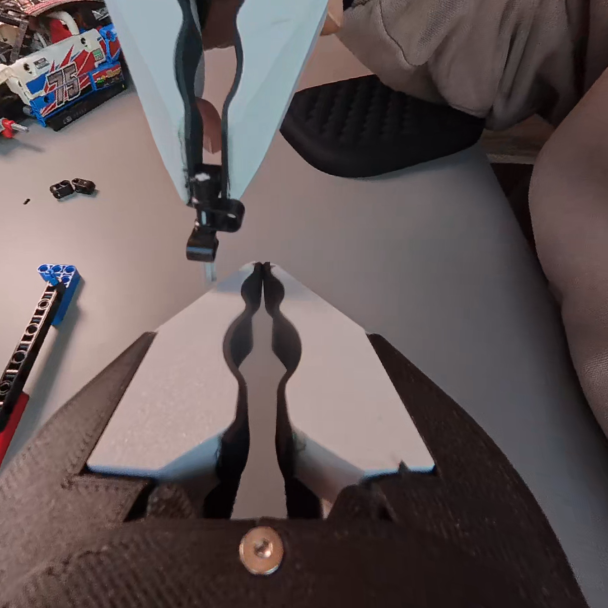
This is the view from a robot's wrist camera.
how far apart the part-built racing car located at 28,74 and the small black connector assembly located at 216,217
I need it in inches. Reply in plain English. The distance is about 12.1 inches.
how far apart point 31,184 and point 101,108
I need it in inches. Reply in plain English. The distance is about 4.7 inches.
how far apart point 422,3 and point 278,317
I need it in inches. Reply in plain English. The distance is about 8.2 inches.
